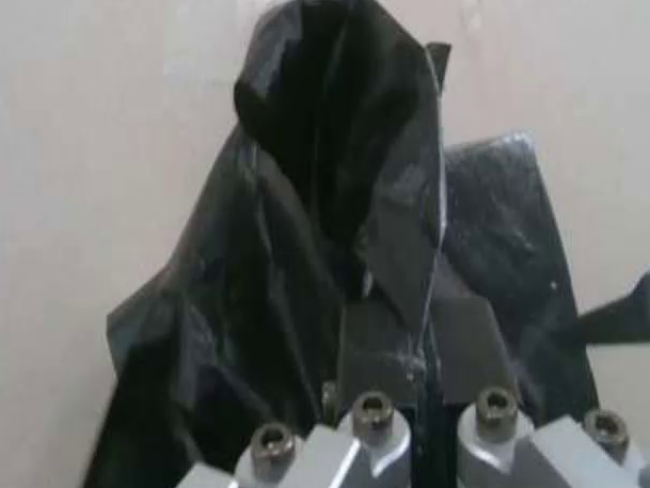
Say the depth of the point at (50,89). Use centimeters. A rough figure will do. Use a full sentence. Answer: Along the camera's viewing axis, the point at (50,89) is 30 centimetres out.
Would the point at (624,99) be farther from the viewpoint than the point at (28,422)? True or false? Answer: True.
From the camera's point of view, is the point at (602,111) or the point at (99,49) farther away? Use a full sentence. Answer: Between the point at (99,49) and the point at (602,111), the greater distance from the camera belongs to the point at (602,111).
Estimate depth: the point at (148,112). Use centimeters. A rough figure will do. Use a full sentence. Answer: The depth at the point at (148,112) is 32 centimetres.
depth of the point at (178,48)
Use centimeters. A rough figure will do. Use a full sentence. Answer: Looking through the camera, the point at (178,48) is about 33 centimetres away.
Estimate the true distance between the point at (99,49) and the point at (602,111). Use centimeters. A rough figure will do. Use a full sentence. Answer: The direct distance between the point at (99,49) and the point at (602,111) works out to 39 centimetres.
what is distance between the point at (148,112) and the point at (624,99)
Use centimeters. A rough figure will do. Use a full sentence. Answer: Going straight from the point at (148,112) to the point at (624,99) covers 39 centimetres.
